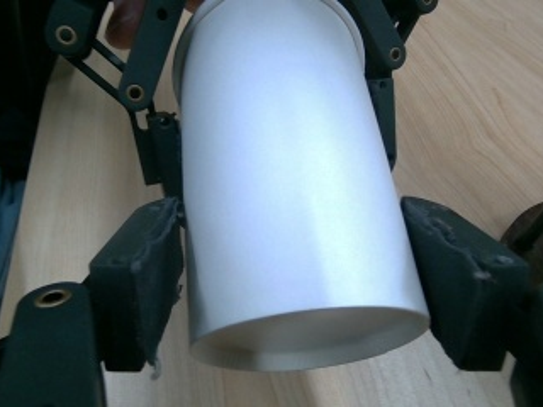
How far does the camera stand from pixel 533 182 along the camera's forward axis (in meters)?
0.228

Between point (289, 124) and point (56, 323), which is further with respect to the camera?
point (289, 124)

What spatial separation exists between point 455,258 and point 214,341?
0.168ft

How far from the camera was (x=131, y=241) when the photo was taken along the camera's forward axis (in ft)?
0.240

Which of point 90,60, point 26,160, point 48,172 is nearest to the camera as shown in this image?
point 48,172

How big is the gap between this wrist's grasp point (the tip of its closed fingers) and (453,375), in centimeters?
11.8

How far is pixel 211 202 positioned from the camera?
80 millimetres

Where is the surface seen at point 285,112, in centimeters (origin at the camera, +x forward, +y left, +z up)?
(8.2, -0.3, 2.0)

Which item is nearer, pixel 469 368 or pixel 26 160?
pixel 469 368

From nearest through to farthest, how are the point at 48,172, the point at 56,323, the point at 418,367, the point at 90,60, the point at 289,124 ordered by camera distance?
the point at 56,323, the point at 289,124, the point at 418,367, the point at 48,172, the point at 90,60

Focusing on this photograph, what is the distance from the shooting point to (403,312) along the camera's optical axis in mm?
74

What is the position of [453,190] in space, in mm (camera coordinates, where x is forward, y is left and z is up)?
(228, -111, 8)

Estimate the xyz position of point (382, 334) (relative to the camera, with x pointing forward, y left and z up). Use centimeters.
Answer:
(8.2, -2.4, -2.9)

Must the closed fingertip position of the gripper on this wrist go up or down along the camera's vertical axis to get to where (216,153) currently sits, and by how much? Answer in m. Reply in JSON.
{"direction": "up", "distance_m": 0.018}

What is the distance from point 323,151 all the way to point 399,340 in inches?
1.79

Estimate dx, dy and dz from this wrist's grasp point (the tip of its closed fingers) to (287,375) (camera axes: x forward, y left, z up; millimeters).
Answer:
(58, -3, -73)

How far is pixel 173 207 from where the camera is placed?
89 millimetres

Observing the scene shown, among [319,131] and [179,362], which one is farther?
[179,362]

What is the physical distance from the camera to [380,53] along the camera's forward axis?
136mm

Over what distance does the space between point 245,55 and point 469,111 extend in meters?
0.234

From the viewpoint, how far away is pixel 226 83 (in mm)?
89

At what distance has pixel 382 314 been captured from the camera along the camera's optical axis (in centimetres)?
7.3

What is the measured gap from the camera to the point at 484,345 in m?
0.070

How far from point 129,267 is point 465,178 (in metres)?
0.224

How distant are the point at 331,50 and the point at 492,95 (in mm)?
239

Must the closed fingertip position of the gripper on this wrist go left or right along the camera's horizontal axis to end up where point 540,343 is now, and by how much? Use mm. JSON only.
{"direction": "right", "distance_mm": 36}

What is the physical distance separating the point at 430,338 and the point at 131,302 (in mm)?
157
